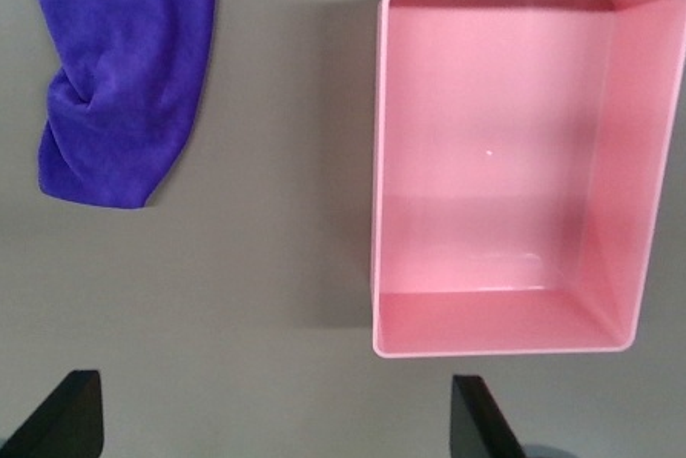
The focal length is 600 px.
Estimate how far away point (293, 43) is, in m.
0.547
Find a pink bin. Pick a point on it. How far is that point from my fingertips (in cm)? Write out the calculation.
Where the fingertips would meet: pixel (282, 386), depth ≈ 16.4 cm
Pink bin: pixel (527, 99), depth ≈ 56.7 cm
Forward = object depth − fingertip depth = 56.7 − 16.4 = 40.3 cm
Right of the fingertips ≈ 20.8 cm
Down from the fingertips ≈ -12.7 cm
Total distance = √(forward² + right² + down²) = √(40.3² + 20.8² + (-12.7)²) = 47.1 cm
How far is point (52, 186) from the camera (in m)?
0.569
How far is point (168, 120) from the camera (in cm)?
55.0
